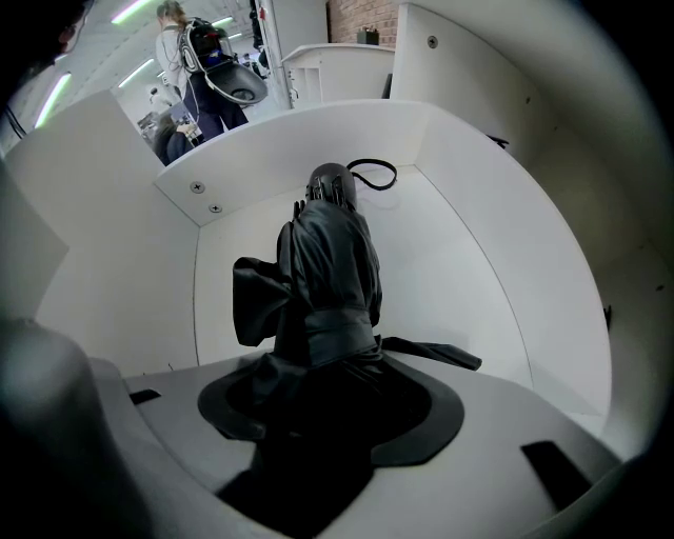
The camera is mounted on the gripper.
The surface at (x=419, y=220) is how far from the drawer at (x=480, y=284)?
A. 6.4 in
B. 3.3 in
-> B
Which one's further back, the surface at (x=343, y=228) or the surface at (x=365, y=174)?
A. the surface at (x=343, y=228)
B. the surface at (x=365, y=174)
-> B
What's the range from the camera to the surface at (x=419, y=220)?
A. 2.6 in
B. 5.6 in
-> B
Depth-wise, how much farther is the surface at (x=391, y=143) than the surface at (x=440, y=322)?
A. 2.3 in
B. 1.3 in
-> B
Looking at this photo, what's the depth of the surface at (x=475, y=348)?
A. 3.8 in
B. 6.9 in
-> A
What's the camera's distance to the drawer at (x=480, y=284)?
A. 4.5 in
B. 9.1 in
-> A
